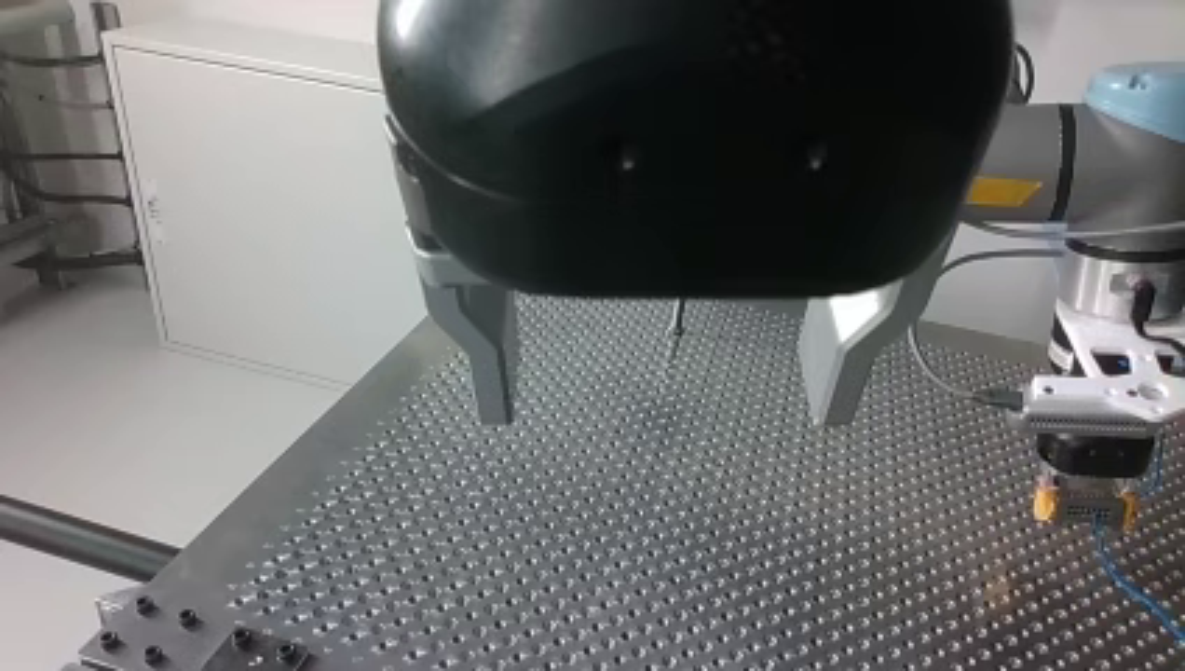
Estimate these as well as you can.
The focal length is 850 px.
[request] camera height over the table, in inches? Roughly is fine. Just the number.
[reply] 17
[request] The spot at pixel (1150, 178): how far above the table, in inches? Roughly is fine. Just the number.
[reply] 12
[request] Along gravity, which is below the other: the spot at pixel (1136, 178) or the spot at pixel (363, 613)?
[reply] spot at pixel (363, 613)
